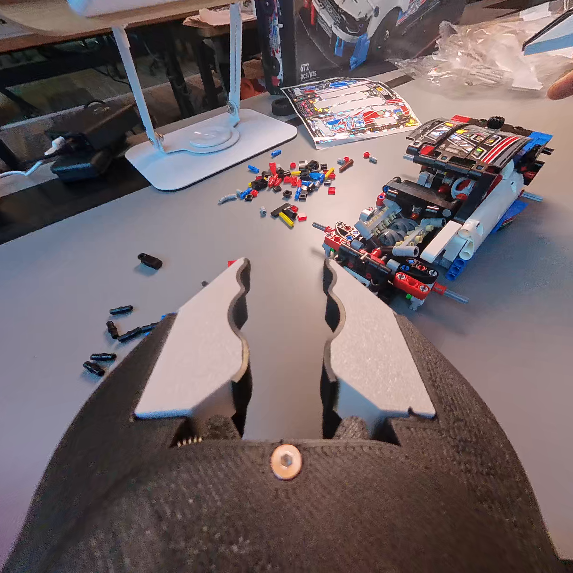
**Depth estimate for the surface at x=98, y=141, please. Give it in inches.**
13.7 inches

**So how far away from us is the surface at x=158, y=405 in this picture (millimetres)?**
64 millimetres

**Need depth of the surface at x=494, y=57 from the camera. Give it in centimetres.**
40.3 centimetres

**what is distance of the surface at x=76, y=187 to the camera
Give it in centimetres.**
34.1 centimetres

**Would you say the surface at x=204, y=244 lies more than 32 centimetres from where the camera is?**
no

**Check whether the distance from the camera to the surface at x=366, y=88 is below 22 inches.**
yes

